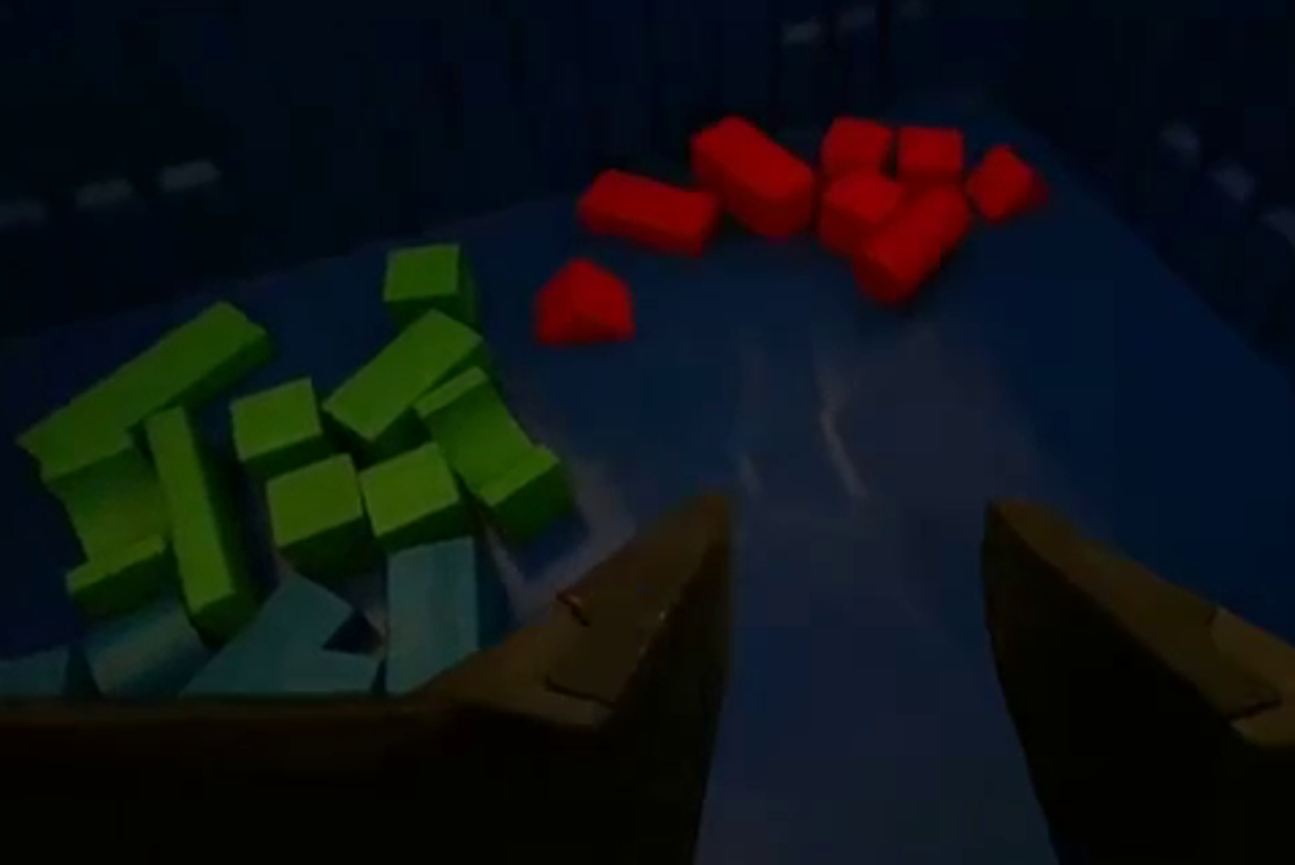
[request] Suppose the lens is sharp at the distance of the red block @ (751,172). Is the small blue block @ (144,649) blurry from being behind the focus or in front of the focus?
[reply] In front of the focus.
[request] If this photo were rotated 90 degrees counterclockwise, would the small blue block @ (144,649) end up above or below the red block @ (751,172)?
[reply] Below.
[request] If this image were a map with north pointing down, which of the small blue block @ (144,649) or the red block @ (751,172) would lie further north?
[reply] The small blue block.
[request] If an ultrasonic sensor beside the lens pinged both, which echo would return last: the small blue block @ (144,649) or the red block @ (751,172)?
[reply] The red block.
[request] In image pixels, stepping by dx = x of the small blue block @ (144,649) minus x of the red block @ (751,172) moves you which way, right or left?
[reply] Left.
